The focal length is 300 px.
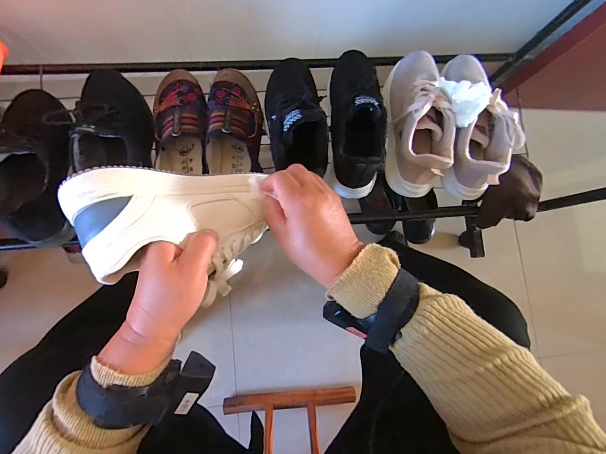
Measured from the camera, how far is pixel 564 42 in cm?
61.5

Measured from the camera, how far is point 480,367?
0.25 meters

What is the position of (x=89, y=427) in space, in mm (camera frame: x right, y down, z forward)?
(-161, 151, 227)

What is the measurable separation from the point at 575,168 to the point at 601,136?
0.434 feet

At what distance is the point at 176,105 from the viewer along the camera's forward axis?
45.8 centimetres

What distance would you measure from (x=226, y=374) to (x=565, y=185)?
1413 mm

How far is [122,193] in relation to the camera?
246 millimetres

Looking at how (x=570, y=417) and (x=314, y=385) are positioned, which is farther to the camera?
(x=314, y=385)

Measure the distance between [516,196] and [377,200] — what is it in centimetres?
28.2

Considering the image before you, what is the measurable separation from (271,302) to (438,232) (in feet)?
1.63

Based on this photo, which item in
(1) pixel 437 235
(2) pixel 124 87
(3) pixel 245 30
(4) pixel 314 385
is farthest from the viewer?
(1) pixel 437 235

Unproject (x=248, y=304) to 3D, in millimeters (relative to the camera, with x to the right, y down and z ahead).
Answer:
(-137, 195, 750)

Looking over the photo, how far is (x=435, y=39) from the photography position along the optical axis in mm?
613

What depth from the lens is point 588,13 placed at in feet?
1.85

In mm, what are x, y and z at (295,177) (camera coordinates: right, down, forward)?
(-7, -47, 284)

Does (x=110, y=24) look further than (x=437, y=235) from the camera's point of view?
No

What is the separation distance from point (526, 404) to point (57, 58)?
2.940 feet

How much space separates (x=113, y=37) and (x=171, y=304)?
23.00 inches

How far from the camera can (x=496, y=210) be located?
0.52 meters

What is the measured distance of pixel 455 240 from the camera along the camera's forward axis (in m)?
0.82

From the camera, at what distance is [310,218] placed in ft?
0.87

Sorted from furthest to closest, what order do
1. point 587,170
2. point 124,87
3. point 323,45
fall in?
point 587,170 > point 323,45 > point 124,87

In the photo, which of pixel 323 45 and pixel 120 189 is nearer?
pixel 120 189
